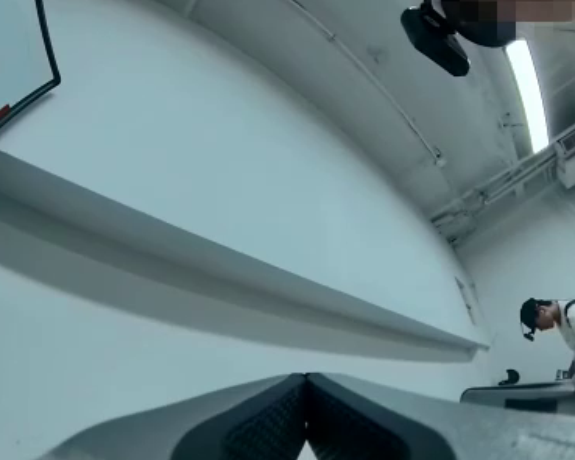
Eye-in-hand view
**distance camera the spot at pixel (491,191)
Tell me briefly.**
The camera is separated from the spot at pixel (491,191) by 2.253 meters.

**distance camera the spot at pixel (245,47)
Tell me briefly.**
The camera is separated from the spot at pixel (245,47) by 1.464 meters.

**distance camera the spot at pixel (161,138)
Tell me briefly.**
The camera is separated from the spot at pixel (161,138) by 0.565 meters.

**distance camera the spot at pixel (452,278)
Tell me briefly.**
The camera is separated from the spot at pixel (452,278) by 2.032 meters.

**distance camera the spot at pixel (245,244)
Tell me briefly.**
The camera is separated from the spot at pixel (245,244) by 0.557 meters.

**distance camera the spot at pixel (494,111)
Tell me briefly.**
The camera is separated from the spot at pixel (494,111) by 1.771 meters.

